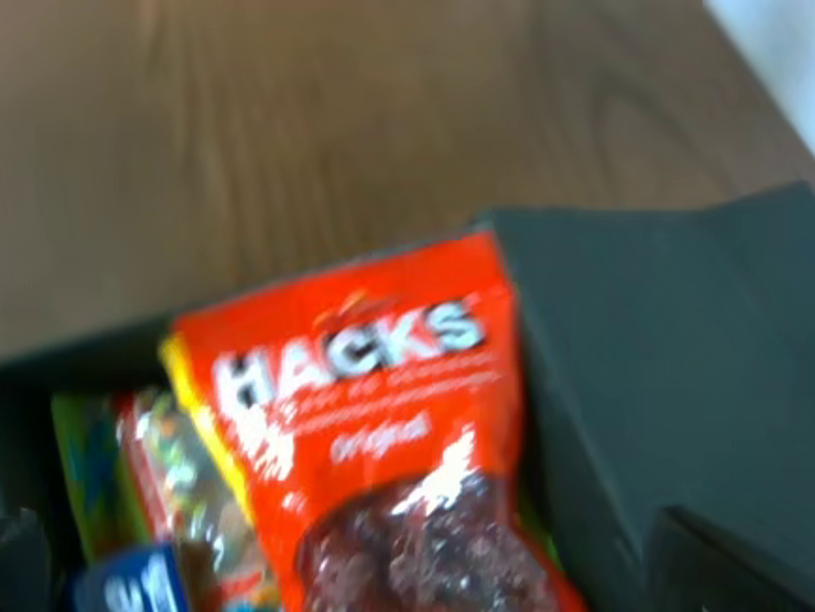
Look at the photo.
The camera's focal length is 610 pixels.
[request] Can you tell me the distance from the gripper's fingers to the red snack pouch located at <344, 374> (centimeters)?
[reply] approx. 10.4 centimeters
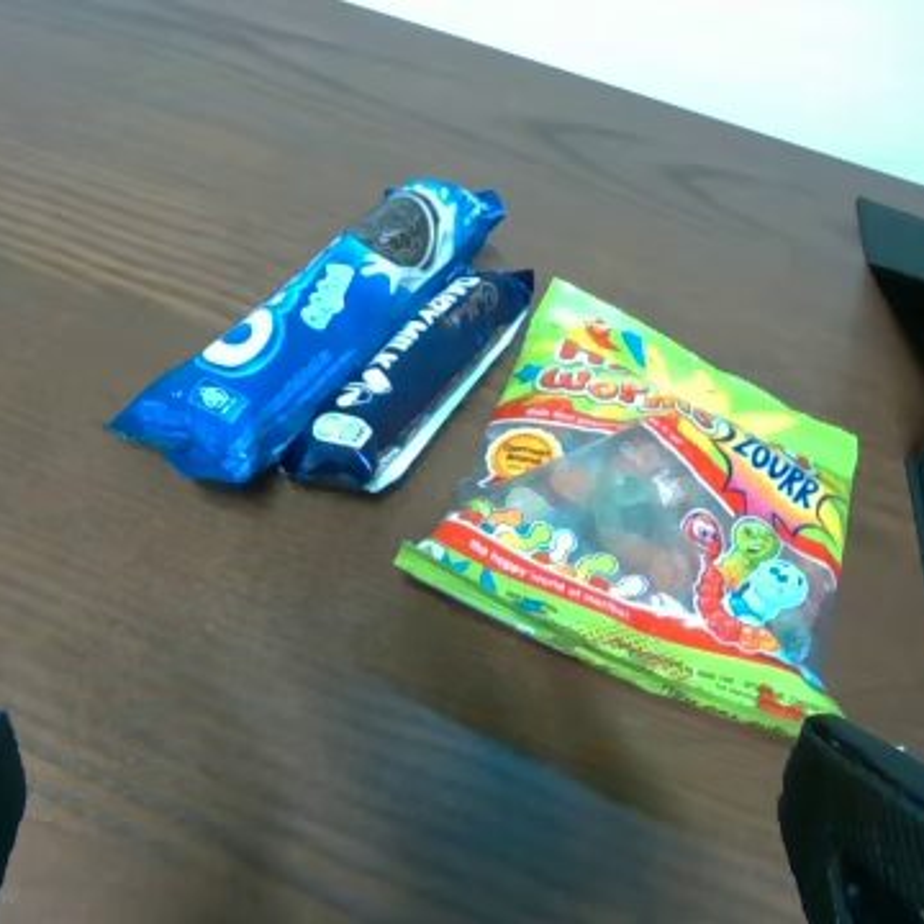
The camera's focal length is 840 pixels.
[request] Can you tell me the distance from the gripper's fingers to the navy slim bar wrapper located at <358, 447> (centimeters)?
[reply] approx. 17.2 centimeters
